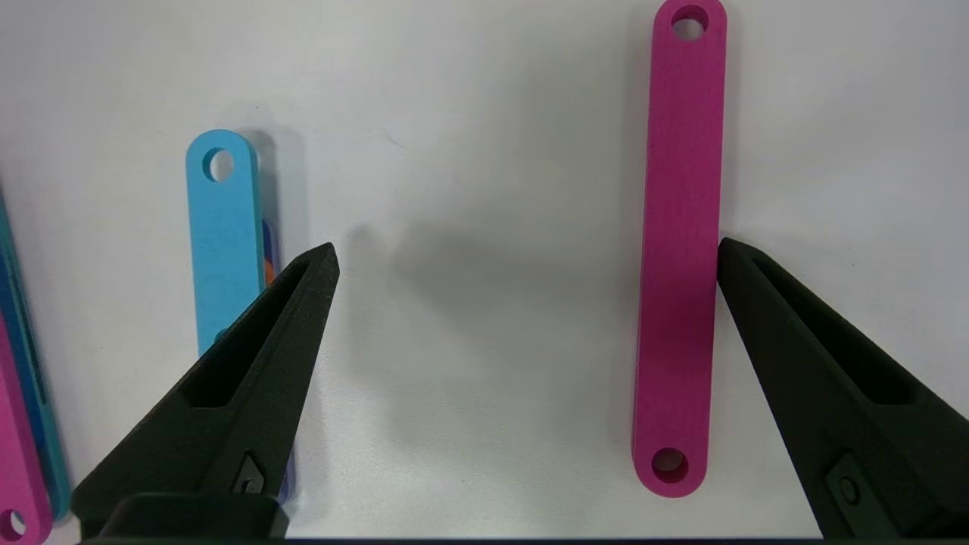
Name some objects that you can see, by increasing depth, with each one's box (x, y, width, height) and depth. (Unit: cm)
1. pink plastic strip: [632, 0, 95, 497], 12.0 cm
2. light blue plastic strip: [186, 129, 79, 224], 13.6 cm
3. light blue plastic strip: [0, 199, 71, 321], 15.4 cm

